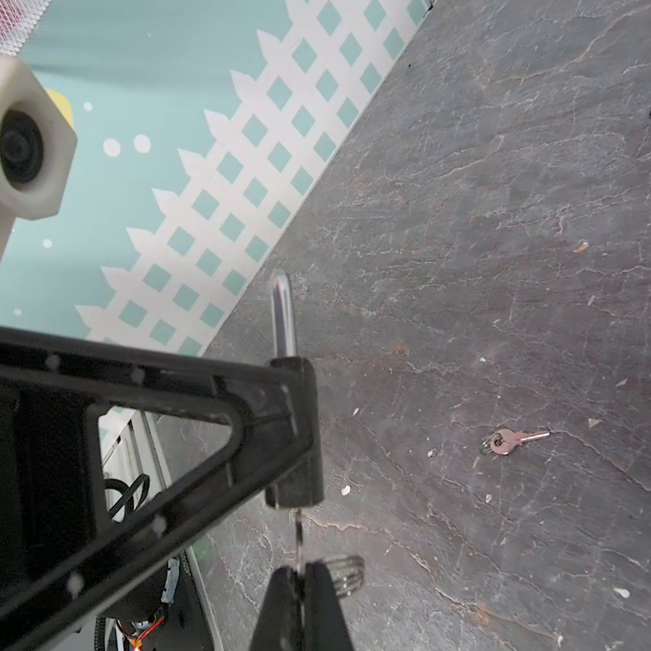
Gust hitting the small key at 503,441 on its outward-facing side: would it move left or right in the photo?
Left.
Suppose a robot drags the small key at 503,441 a little to the right. Relative to the image, is that toward the centre or away from the centre?
Away from the centre.
